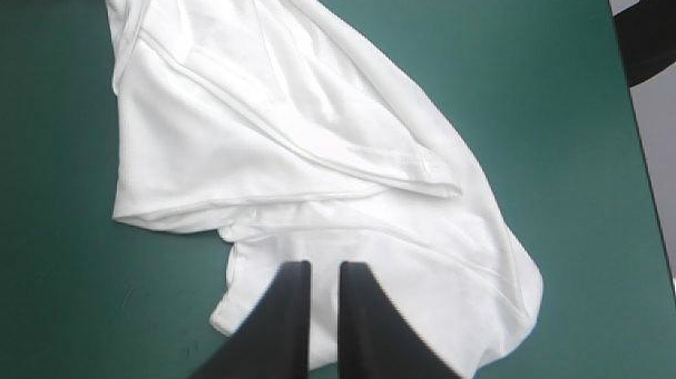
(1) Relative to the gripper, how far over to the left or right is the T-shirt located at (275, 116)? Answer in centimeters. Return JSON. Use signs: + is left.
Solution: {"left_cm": 3.5}
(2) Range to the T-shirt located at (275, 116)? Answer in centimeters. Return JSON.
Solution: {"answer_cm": 41.4}
